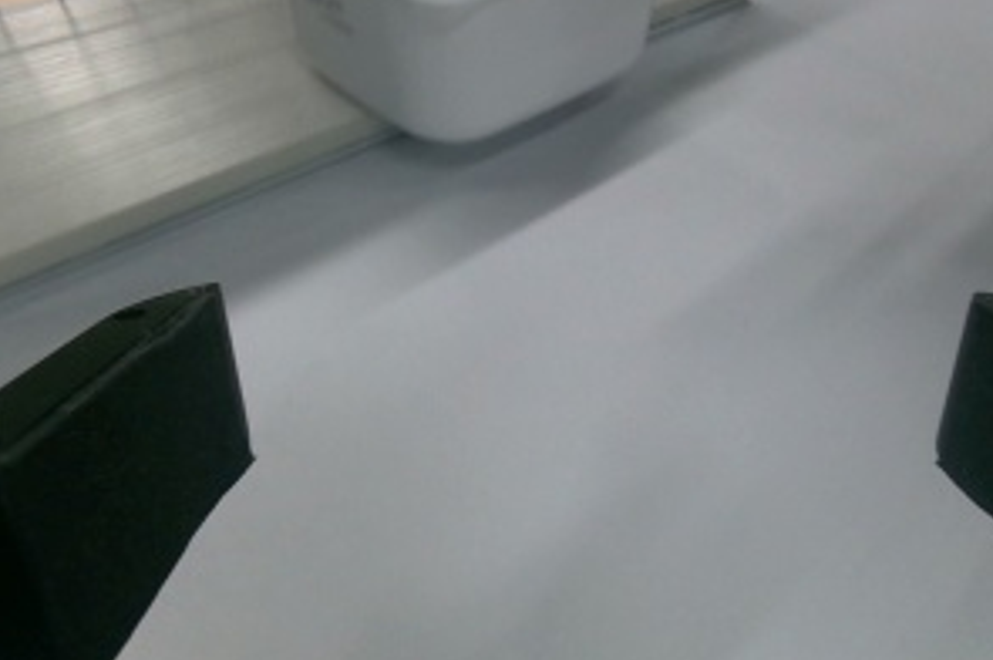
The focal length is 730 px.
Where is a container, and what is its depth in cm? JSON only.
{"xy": [466, 21], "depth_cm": 21.4}
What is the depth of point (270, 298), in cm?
22.2
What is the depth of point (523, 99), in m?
0.25
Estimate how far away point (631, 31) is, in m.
0.27
